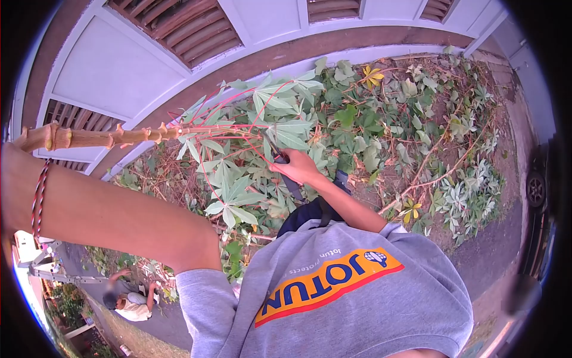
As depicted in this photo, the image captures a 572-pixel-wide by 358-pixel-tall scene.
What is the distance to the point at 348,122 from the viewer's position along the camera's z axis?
4.100 feet

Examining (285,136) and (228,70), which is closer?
(285,136)

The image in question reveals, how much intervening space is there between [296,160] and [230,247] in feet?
3.940

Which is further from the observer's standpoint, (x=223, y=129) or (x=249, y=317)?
(x=223, y=129)

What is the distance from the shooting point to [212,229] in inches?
9.41

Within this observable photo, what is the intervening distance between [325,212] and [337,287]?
0.238m

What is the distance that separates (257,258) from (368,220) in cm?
24.0

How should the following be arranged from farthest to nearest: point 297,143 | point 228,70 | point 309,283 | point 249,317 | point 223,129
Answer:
point 228,70 → point 297,143 → point 223,129 → point 309,283 → point 249,317

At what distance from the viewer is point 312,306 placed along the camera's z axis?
0.610 feet

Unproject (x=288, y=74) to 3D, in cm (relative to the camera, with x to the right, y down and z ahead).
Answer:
(4.9, -76.5, 116.6)

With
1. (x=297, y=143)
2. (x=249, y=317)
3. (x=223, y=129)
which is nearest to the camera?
(x=249, y=317)

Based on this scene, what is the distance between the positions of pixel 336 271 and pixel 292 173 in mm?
241

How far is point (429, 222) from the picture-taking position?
3.973ft

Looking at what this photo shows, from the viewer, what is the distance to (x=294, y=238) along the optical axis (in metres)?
0.363

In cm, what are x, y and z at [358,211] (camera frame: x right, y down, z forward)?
(16.4, 6.7, 36.6)

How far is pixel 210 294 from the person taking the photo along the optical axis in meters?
0.178

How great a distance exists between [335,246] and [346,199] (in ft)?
0.435

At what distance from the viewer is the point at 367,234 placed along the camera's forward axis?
1.018 feet

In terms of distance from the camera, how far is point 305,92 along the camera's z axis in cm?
51.7

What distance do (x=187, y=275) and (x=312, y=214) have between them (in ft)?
1.278

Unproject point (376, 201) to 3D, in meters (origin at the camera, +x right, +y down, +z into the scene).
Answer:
(0.764, 0.167, 1.323)

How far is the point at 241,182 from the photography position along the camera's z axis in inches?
25.56
